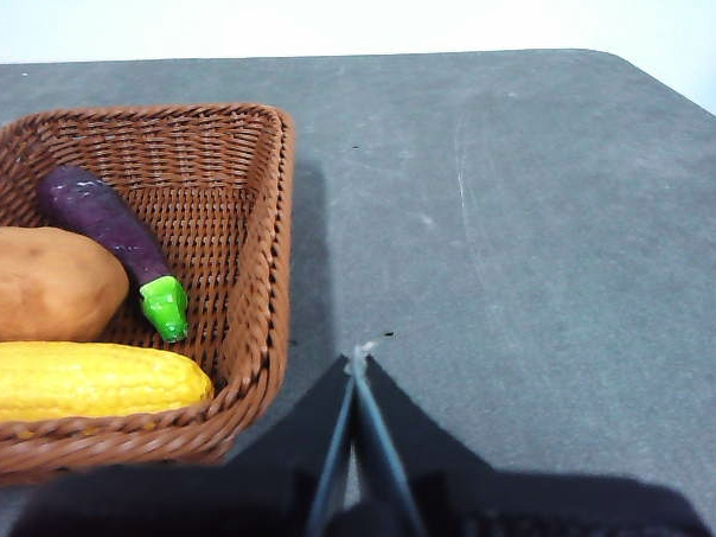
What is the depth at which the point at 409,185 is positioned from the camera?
1.401ft

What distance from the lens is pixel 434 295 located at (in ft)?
1.054

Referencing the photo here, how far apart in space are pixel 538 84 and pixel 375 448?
60.7 centimetres

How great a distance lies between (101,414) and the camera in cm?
20.5

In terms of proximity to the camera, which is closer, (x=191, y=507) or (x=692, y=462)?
(x=191, y=507)

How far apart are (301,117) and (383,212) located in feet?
0.627

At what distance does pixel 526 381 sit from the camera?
0.270 m

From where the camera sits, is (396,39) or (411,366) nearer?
(411,366)

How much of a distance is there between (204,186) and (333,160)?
116 mm

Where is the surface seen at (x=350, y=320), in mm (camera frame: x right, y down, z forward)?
(-4, 30, 304)

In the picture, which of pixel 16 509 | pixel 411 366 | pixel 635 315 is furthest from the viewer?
pixel 635 315

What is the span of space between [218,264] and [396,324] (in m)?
0.118

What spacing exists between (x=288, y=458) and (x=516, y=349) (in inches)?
8.97

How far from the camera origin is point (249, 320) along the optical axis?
0.224 m

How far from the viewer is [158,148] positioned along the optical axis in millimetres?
388

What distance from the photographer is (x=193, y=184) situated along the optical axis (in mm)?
400

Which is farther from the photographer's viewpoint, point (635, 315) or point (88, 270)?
point (635, 315)

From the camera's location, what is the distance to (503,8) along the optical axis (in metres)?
0.678

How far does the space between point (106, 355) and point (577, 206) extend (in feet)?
1.095

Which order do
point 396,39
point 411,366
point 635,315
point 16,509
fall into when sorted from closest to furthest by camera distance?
1. point 16,509
2. point 411,366
3. point 635,315
4. point 396,39

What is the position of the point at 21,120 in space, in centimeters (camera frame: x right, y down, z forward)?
(-22.9, -10.1, 36.6)

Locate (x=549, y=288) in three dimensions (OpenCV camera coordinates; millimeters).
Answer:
(117, 12, 327)

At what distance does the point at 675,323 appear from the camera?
11.93 inches
